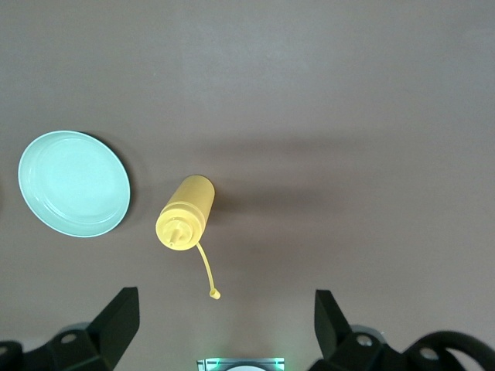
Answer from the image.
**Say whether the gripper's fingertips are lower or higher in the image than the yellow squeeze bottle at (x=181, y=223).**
lower

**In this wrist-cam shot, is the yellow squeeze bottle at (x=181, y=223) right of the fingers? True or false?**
false

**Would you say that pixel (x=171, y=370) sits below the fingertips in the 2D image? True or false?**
true

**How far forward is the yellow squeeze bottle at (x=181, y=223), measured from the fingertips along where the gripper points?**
8.7 inches

